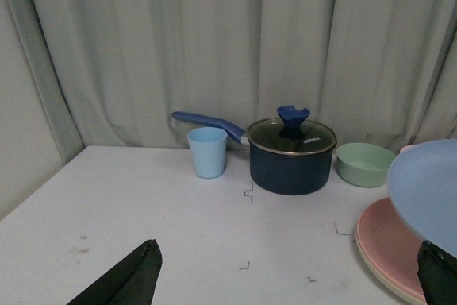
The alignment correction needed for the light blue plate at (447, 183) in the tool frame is 24cm to the right and 14cm down.
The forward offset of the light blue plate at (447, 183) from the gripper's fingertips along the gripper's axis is 27cm.
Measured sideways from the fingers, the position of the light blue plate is 24cm to the right.
